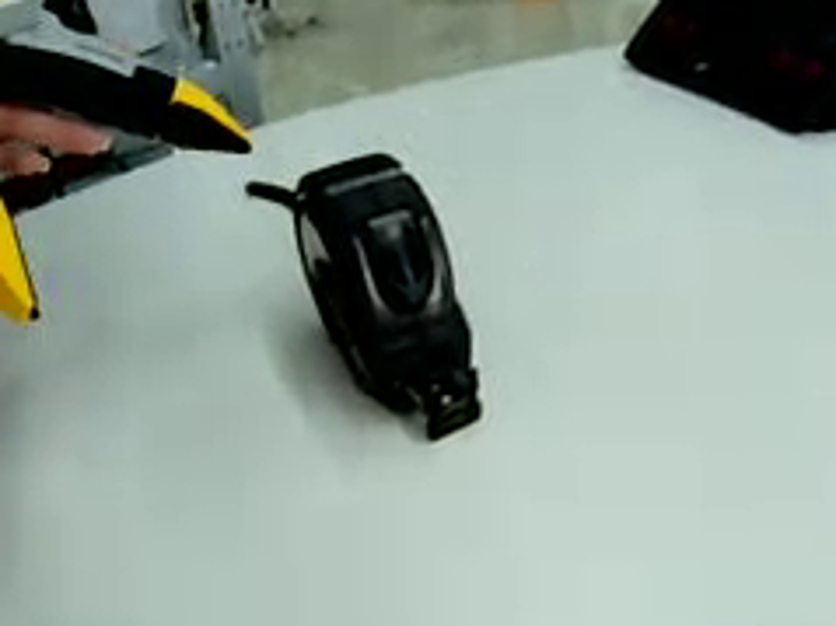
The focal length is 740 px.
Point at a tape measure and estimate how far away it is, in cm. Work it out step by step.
Location: (393, 285)
Edges: (323, 170), (468, 425)
Size in the image = √((468 - 323)² + (425 - 170)²) = 293 px
Actual size ≈ 11.4 cm
Depth = focal length · actual size / size in the image = 740 · 11.4 / 293 = 28.8 cm
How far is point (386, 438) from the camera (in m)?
0.28
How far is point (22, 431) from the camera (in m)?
0.29
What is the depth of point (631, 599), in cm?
21.1
